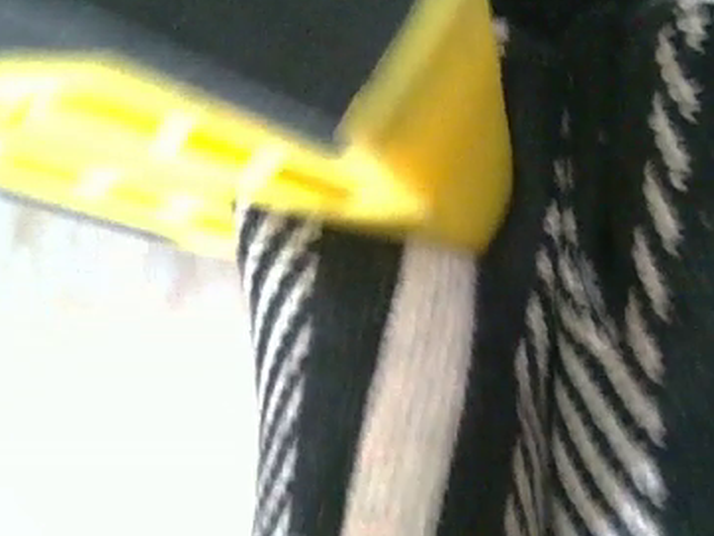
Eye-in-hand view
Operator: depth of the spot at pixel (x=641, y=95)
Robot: It's roughly 10.7 centimeters from the lens.
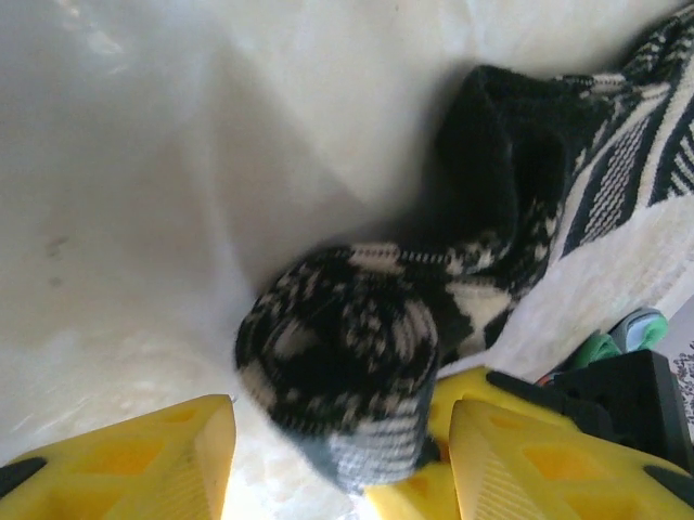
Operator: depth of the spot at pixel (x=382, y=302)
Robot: It's roughly 8.9 centimeters from the lens.
